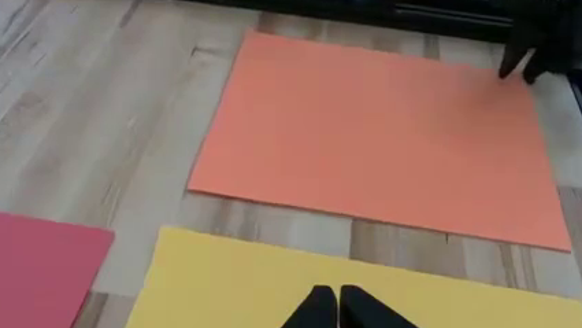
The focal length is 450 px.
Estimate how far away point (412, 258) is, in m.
0.333
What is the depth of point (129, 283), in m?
0.303
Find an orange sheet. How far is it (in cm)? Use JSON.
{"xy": [377, 136], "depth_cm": 40.5}
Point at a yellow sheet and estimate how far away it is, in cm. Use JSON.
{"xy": [229, 284], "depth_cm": 30.8}
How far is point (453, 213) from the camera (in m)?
0.359
